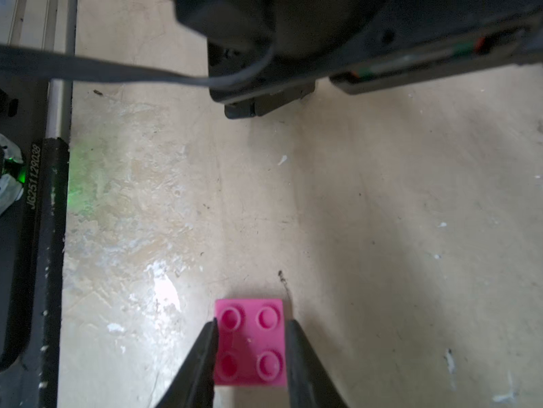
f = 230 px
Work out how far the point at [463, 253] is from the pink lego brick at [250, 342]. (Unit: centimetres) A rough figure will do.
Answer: The distance is about 13 centimetres.
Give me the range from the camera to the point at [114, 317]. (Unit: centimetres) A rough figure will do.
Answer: It's 11 centimetres away.
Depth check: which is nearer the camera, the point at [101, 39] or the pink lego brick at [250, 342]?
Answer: It's the pink lego brick at [250, 342].
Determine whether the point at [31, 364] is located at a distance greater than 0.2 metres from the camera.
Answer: no
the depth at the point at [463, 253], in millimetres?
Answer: 144 millimetres or so.
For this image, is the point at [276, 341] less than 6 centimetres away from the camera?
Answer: no
